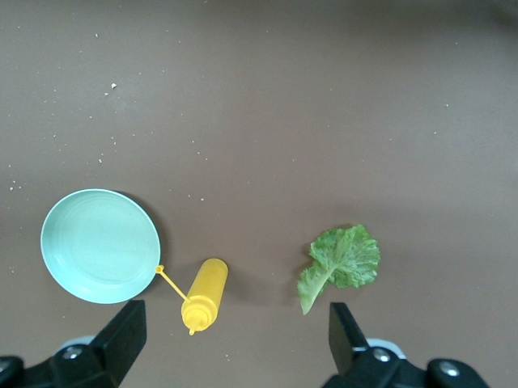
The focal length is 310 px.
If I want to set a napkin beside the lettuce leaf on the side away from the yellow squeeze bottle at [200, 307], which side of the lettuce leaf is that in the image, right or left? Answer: right
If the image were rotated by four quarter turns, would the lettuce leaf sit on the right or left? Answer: right
